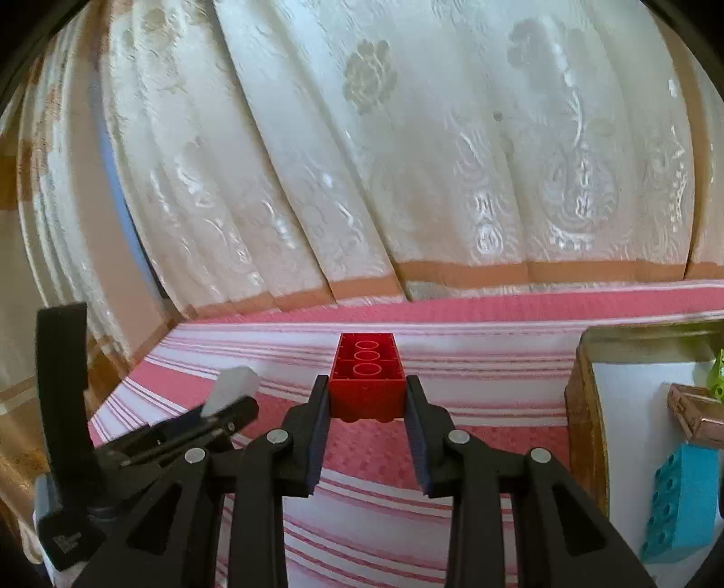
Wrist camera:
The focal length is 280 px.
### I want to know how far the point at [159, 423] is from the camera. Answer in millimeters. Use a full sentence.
The camera sees the point at [159, 423] at a depth of 149 millimeters.

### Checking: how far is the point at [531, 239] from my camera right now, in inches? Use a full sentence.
Looking through the camera, the point at [531, 239] is about 9.9 inches away.

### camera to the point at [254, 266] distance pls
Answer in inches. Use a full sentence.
Looking through the camera, the point at [254, 266] is about 14.6 inches away.

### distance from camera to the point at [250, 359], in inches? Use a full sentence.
The point at [250, 359] is at a depth of 12.3 inches.

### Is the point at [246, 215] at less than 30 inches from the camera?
yep

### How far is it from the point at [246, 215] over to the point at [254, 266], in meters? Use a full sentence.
The point at [254, 266] lies at a distance from the point at [246, 215] of about 0.082 meters.

